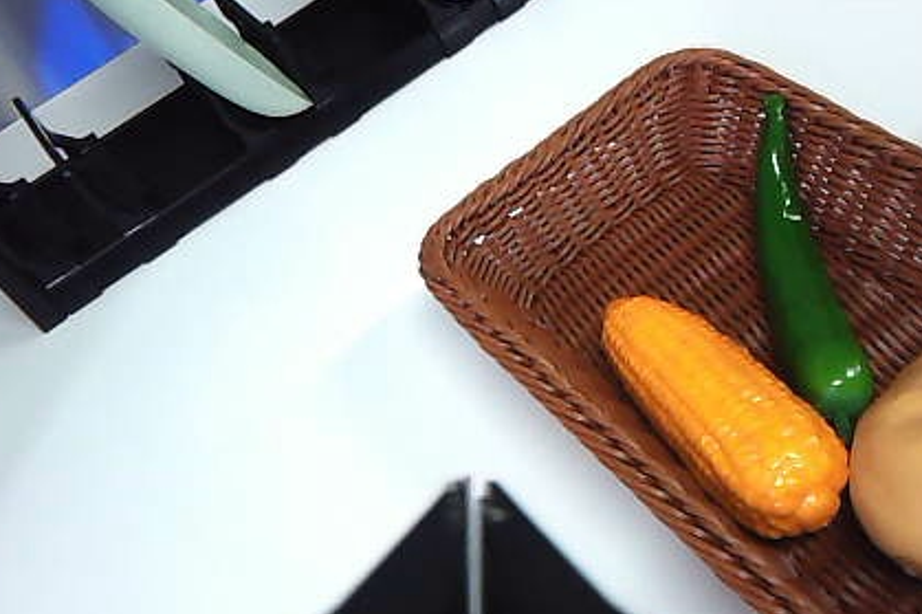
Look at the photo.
To push the brown wicker basket located at (630, 203) aside, should the gripper travel along the left or right part of the frame?
[a] right [b] left
[a]
Suppose the left side of the image were blacked out. Would the corn be hidden?
[a] no [b] yes
[a]
